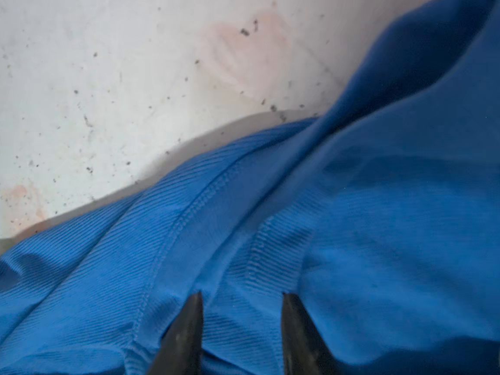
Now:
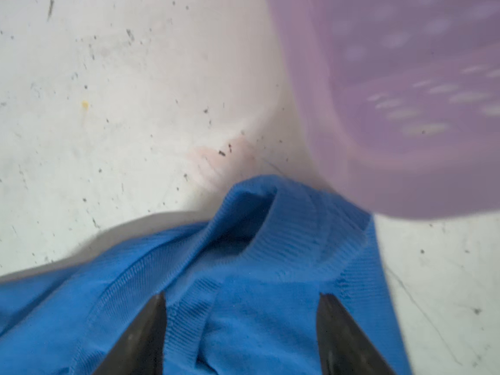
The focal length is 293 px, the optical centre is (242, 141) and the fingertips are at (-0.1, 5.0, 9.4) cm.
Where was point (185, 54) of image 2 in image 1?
out of view
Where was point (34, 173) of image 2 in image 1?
[20, 57]
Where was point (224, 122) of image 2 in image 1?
out of view
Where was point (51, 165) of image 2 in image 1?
[39, 47]
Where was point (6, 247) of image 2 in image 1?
out of view
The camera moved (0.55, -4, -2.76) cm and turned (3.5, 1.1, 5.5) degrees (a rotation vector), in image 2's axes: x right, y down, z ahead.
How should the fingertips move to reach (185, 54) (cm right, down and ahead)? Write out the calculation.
In image 1: out of view, so can't triangulate
Estimated depth ≈ 14.3 cm
Right of the camera ≈ -2.8 cm
Down from the camera ≈ -4.0 cm
From the fingertips = (right, down, depth) - fingertips = (-2.8, -4.0, 14.3) - (-0.1, 5.0, 9.4) = (-2.7, -9.0, 4.9) cm
Between the fingers? no
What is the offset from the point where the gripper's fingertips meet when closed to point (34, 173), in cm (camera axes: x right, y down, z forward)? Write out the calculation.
In image 1: (20, 57)
Lens distortion: small, but non-square pixels can throw off triangulation
Estimated depth ≈ 18.5 cm
Right of the camera ≈ -13.2 cm
Down from the camera ≈ 1.8 cm
From the fingertips = (right, down, depth) - fingertips = (-13.2, 1.8, 18.5) - (-0.1, 5.0, 9.4) = (-13.1, -3.2, 9.1) cm
Between the fingers? no
